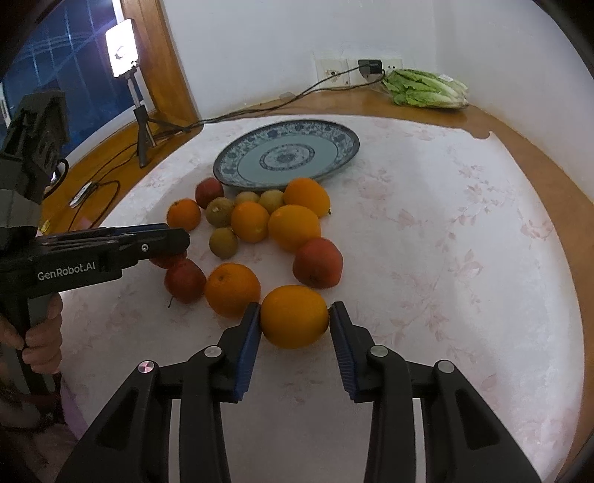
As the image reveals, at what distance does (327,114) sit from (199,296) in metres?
0.382

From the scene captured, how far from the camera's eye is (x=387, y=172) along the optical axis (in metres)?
0.220

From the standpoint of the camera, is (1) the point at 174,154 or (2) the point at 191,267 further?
(1) the point at 174,154

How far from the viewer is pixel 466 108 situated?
1.230 ft

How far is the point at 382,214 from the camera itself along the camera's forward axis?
0.607 feet

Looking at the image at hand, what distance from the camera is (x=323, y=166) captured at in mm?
234

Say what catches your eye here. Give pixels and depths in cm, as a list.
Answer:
- big orange (294, 316): 10.2 cm
- tabletop (464, 230): 15.6 cm

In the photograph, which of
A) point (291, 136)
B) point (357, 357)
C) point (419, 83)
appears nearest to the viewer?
point (357, 357)

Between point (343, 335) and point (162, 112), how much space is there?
638mm

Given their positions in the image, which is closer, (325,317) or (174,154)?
(325,317)

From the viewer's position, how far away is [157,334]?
0.475 ft

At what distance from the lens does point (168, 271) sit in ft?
0.488

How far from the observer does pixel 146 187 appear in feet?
0.993

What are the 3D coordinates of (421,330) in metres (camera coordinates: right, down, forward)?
(0.077, 0.050, 0.121)

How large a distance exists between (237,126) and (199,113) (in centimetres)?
21.2

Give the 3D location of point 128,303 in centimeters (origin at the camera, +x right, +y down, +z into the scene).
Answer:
(-15.6, 4.9, 16.7)

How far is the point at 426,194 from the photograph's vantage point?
191mm

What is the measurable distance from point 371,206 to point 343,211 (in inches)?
1.04
